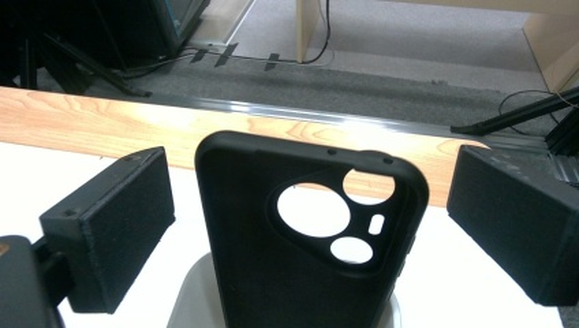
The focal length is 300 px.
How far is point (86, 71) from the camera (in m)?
1.40
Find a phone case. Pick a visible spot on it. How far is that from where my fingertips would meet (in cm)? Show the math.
Where the fingertips would meet: pixel (312, 181), depth ~ 11.2 cm
Phone case: pixel (290, 286), depth ~ 13.4 cm
Forward = object depth - fingertip depth = 13.4 - 11.2 = 2.2 cm
Right of the fingertips ~ -0.8 cm
Down from the fingertips ~ 4.9 cm
Total distance = sqrt(forward**2 + right**2 + down**2) = sqrt(2.2**2 + (-0.8)**2 + 4.9**2) = 5.4 cm
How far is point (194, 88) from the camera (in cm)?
143.3
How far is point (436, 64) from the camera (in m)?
1.50
